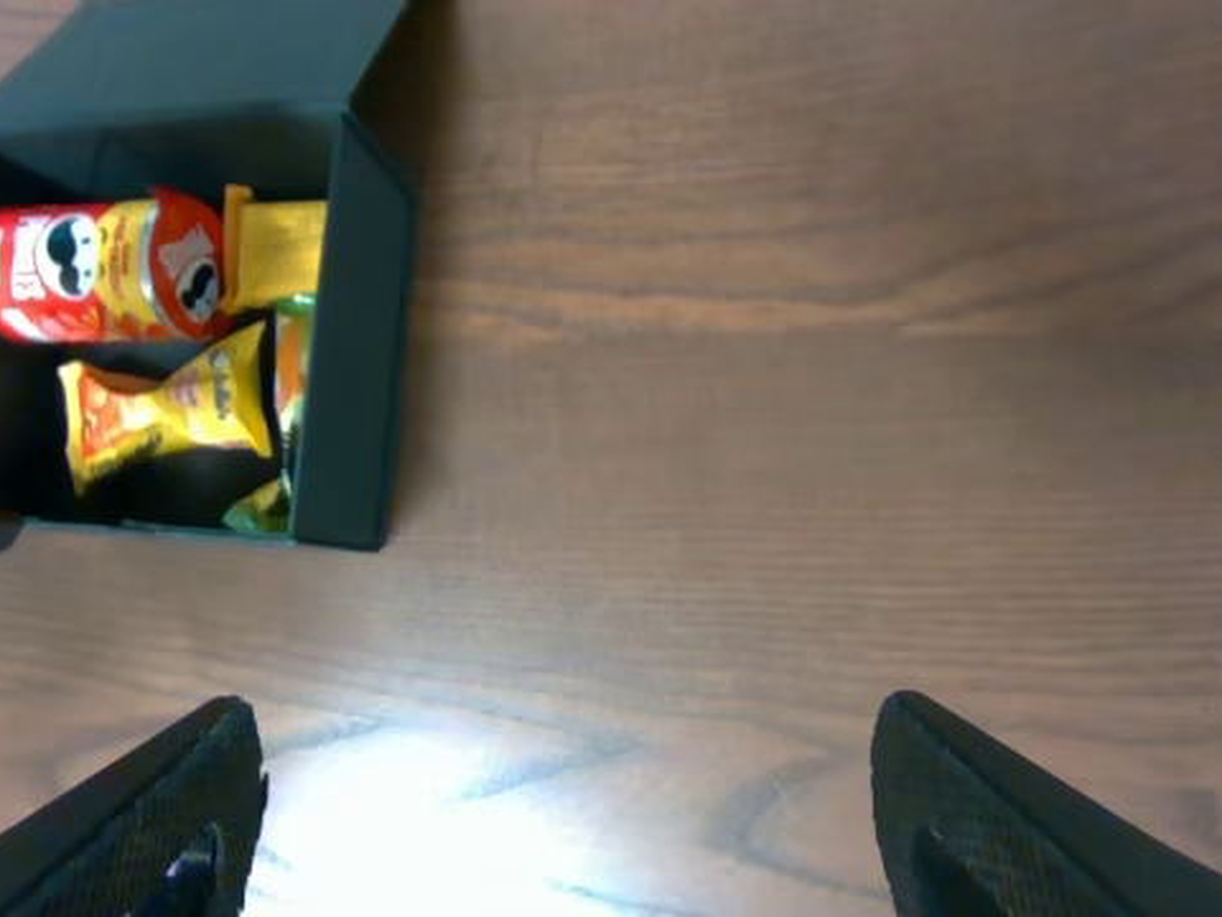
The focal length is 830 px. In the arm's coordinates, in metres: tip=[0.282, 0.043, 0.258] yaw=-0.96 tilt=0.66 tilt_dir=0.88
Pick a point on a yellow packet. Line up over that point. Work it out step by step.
Yellow packet: pixel (136, 419)
Going straight down, the gripper lands at: (685, 664)
Error right in the picture: about -0.246 m
Error up in the picture: about 0.107 m
Picture right, in the arm's axes = (cos(yaw), sin(yaw)) = (cos(-0.96), sin(-0.96)) = (0.574, -0.819)
Picture up, in the arm's axes = (-sin(yaw), cos(yaw)) = (0.819, 0.574)
Move = error right * picture right + error up * picture up = -0.246 * (0.574, -0.819) + 0.107 * (0.819, 0.574) = (-0.054, 0.263) m
New position = tip + move = (0.282, 0.043) + (-0.054, 0.263) = (0.228, 0.306) m
Length of the move = sqrt((-0.054)^2 + 0.263^2) = 0.268 m
Lined up before the move (within 0.02 m)? 0.268 >= 0.02, so no
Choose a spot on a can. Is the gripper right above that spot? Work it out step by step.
Can: pixel (85, 271)
Going straight down, the gripper lands at: (685, 664)
Error right in the picture: about -0.256 m
Error up in the picture: about 0.167 m
Picture right, in the arm's axes = (cos(yaw), sin(yaw)) = (cos(-0.96), sin(-0.96)) = (0.574, -0.819)
Picture up, in the arm's axes = (-sin(yaw), cos(yaw)) = (0.819, 0.574)
Move = error right * picture right + error up * picture up = -0.256 * (0.574, -0.819) + 0.167 * (0.819, 0.574) = (-0.010, 0.306) m
New position = tip + move = (0.282, 0.043) + (-0.010, 0.306) = (0.272, 0.349) m
Length of the move = sqrt((-0.010)^2 + 0.306^2) = 0.306 m
Lined up (within 0.02 m)? 0.306 >= 0.02, so no
